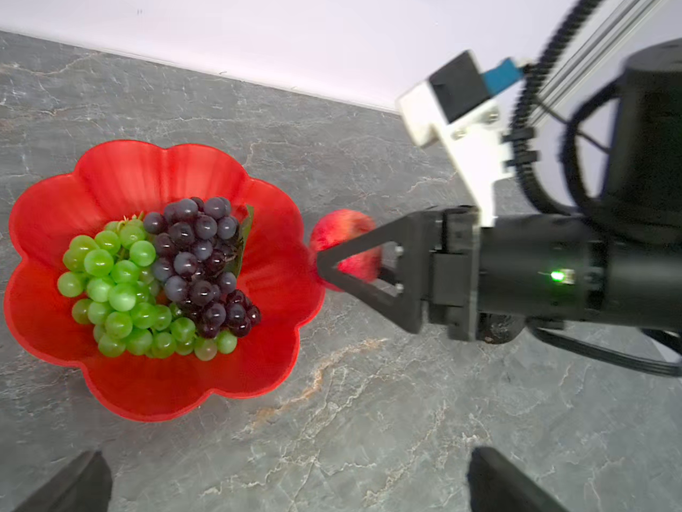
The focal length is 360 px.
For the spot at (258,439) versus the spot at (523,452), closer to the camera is the spot at (258,439).
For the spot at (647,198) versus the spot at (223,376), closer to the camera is the spot at (647,198).
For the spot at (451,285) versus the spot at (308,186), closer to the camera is the spot at (451,285).
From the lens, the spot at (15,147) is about 12.4 inches away.
